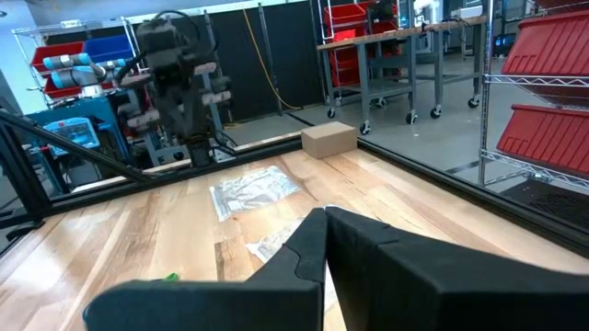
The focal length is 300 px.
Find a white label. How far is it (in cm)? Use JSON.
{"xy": [72, 23], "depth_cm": 397.5}
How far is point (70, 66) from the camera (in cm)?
225.2
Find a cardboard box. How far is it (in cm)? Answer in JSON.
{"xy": [329, 139], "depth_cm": 69.0}
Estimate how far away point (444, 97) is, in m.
4.088
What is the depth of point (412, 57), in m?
3.310
